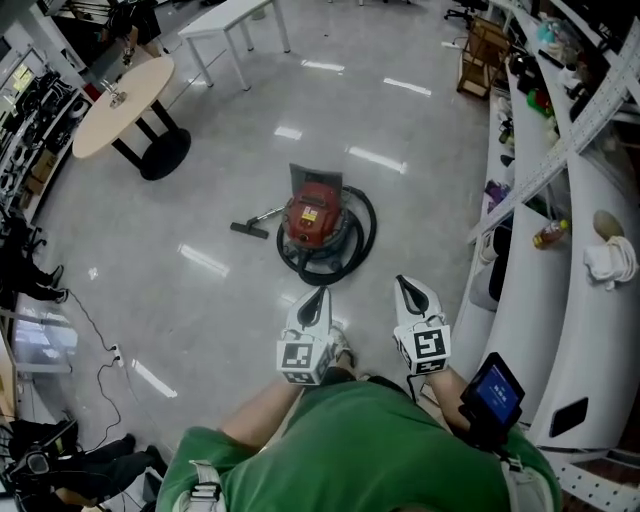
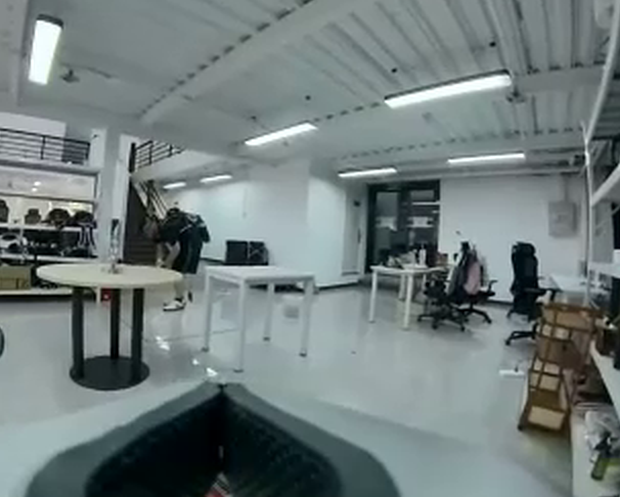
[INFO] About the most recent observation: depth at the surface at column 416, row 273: 4.00 m.
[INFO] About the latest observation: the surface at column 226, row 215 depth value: 5.80 m.
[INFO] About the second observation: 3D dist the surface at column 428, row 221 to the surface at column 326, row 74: 3.71 m.
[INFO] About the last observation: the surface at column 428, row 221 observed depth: 5.91 m.
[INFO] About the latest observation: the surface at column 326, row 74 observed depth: 3.13 m.
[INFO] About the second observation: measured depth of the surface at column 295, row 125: 3.65 m.
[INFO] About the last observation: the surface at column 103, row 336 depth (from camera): 2.34 m.
